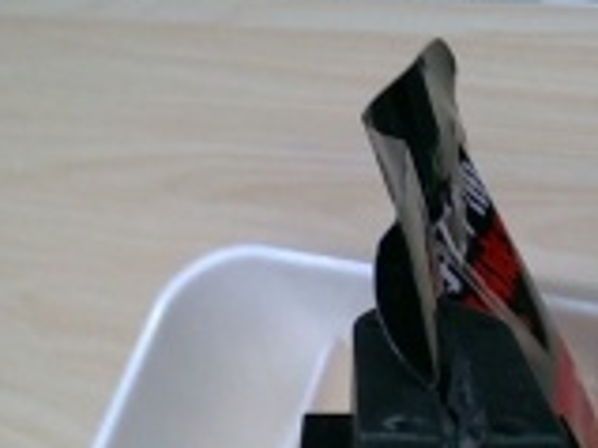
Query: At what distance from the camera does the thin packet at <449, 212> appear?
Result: 10.8 cm
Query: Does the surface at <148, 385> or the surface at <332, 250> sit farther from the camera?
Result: The surface at <332, 250>
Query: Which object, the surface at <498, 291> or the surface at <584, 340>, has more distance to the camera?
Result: The surface at <584, 340>
